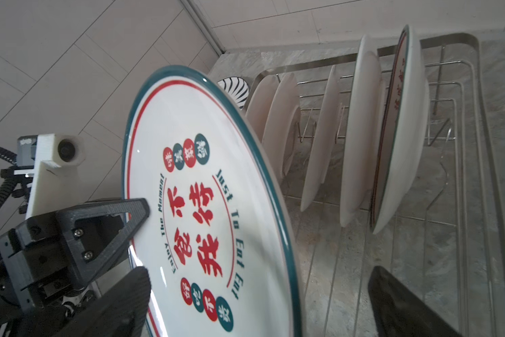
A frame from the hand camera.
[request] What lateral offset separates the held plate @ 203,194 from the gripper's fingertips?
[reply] 2.9 centimetres left
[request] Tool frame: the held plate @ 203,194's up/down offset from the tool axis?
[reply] 0.1 centimetres up
